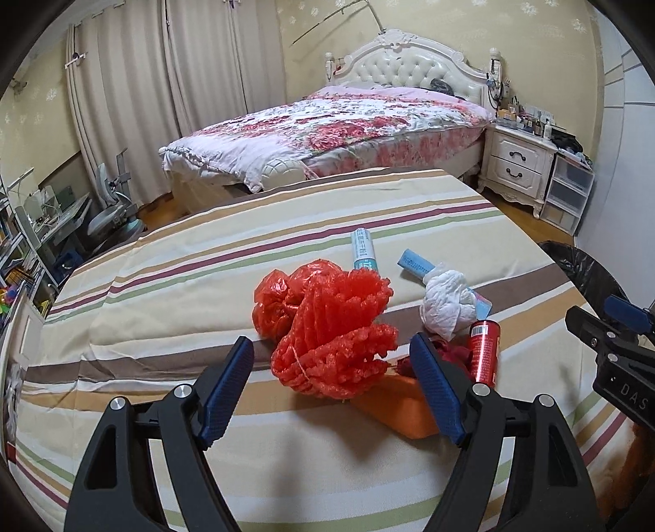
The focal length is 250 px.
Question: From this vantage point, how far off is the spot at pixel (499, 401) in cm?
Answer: Close to 6.0 centimeters.

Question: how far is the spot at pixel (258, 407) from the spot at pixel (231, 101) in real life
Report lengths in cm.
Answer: The distance is about 303.6 centimeters.

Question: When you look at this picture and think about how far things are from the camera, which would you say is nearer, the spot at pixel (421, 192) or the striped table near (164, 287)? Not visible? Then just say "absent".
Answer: The striped table near (164, 287) is closer.

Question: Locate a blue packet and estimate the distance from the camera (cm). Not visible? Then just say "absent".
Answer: (418, 266), 20.2 centimeters

